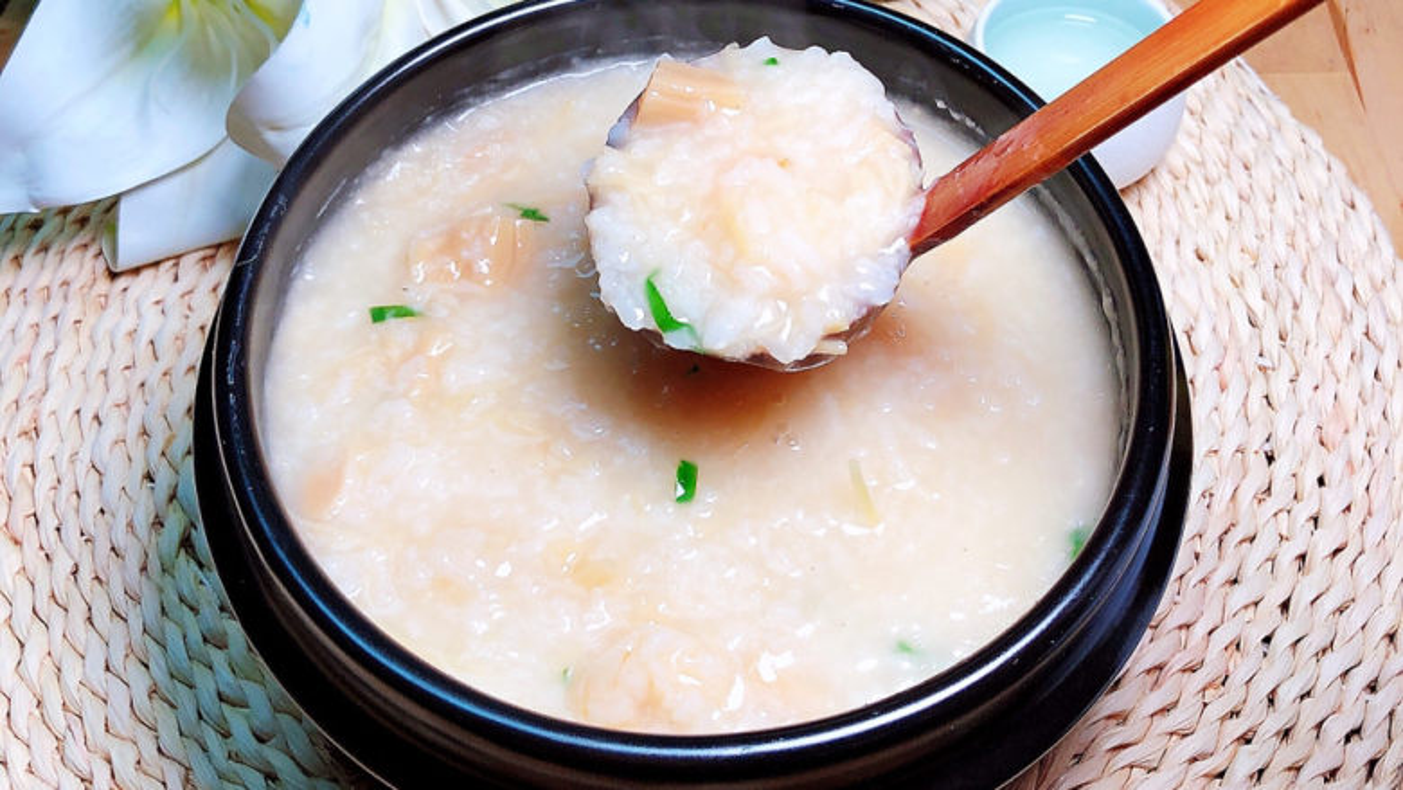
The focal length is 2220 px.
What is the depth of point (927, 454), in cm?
42.4
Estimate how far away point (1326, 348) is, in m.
0.490
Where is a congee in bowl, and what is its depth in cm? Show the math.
Location: (673, 454)
Edges: (270, 375), (1098, 511)
Size in the image = √((1098 − 270)² + (511 − 375)²) = 839 px
Real size ≈ 16.0 cm
Distance from the camera = focal length × real size / size in the image = 2220 × 16.0 / 839 = 42.3 cm
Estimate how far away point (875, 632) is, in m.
0.401
